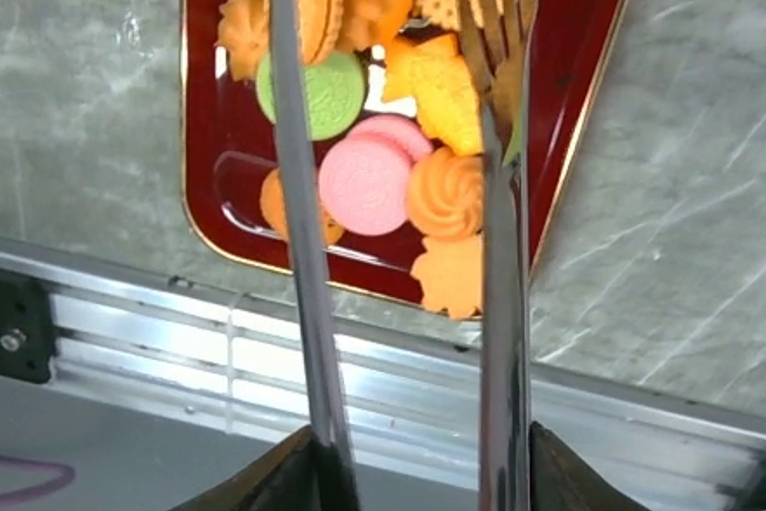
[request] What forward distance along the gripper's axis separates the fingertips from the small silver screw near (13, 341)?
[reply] 6.7 in
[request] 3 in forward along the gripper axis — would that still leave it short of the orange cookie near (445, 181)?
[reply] yes
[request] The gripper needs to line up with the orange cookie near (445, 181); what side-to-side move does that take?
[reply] right 0.1 in
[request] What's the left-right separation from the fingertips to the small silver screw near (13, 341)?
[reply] left 9.5 in
